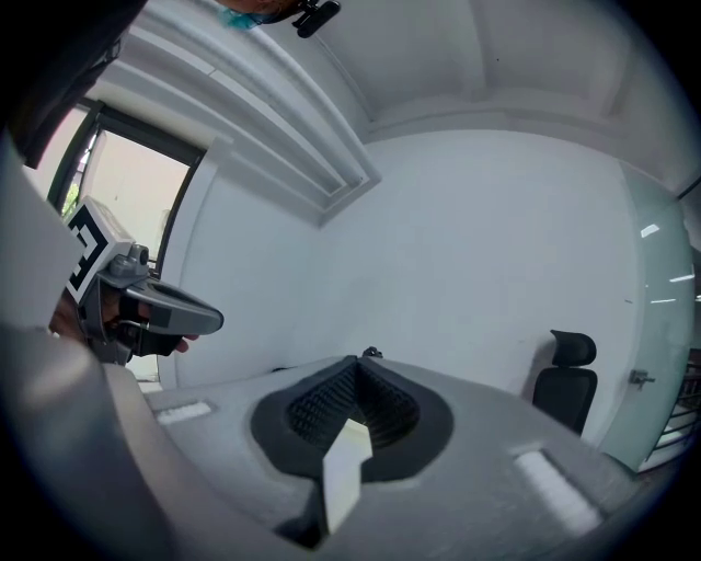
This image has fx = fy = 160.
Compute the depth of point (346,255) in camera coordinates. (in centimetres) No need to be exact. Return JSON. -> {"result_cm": 128}
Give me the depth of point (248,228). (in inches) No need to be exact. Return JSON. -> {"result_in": 39}
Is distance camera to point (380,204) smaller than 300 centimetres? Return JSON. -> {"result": true}
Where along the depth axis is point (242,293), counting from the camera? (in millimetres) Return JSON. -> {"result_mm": 1009}
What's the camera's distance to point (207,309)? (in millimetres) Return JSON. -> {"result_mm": 147}
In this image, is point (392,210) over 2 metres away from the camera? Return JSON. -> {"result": false}
